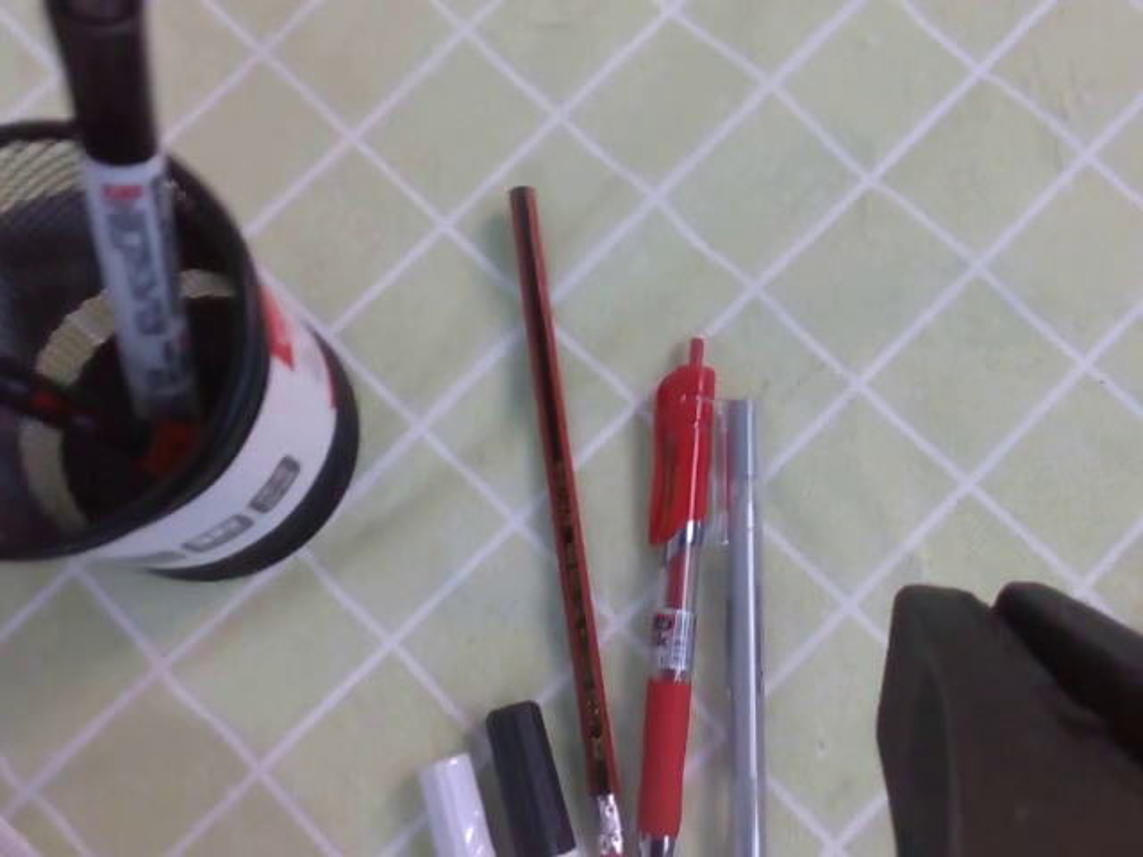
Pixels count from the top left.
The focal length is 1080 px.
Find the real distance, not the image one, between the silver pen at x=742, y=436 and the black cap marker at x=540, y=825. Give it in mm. Straight line: 113 millimeters.
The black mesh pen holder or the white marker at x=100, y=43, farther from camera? The black mesh pen holder.
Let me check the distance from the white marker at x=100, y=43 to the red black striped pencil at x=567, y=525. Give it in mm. It comes to 163 millimeters.
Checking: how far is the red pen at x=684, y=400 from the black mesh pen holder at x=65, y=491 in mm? Roughly 162 millimeters.
